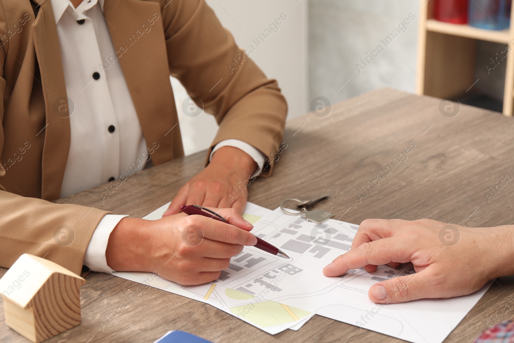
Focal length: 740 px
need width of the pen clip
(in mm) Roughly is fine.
3
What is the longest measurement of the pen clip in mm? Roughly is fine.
38
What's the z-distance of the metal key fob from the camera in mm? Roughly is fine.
842
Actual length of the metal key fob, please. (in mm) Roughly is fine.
38
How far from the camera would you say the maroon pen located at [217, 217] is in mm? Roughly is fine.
761
